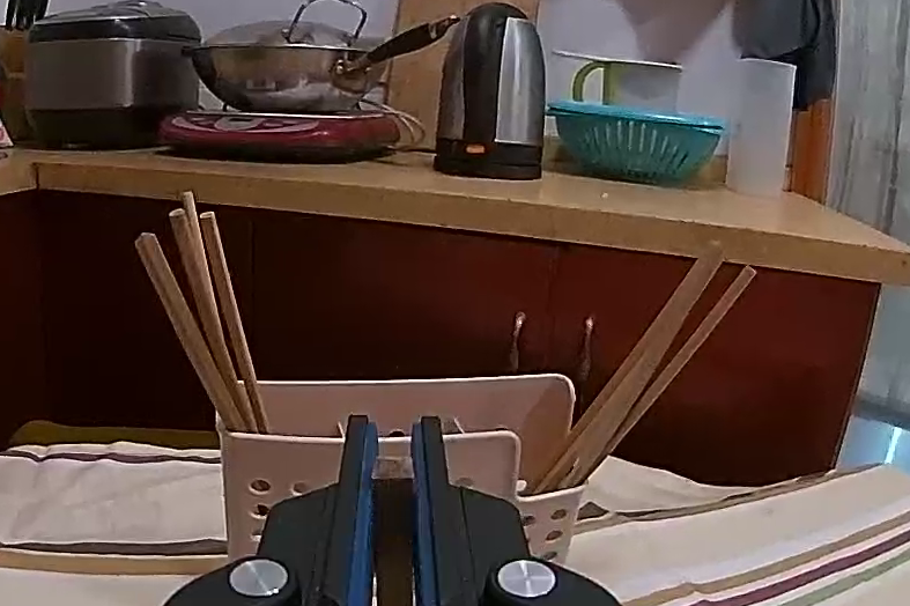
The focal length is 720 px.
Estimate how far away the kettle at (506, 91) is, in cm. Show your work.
True span ≈ 13.5 cm
Edge pixels: (442, 86), (544, 94)
Span in the image = √((544 − 442)² + (94 − 86)²) = 102 px
Depth = focal length × true span / span in the image = 720 × 13.5 / 102 = 95.3 cm
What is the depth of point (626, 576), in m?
0.418
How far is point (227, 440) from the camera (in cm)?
29.9
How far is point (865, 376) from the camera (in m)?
1.437
